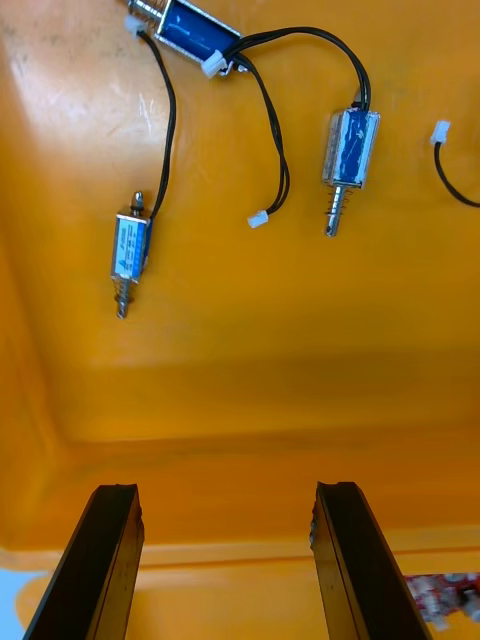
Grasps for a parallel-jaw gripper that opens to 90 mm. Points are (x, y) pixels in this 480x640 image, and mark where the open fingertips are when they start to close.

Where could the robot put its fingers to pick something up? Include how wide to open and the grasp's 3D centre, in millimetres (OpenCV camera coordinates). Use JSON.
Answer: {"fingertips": [[93, 239], [170, 261]], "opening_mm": 37, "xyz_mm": [-46, -28, 186]}

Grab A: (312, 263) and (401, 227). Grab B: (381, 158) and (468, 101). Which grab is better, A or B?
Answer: B

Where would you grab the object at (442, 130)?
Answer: [[401, 175], [462, 142]]

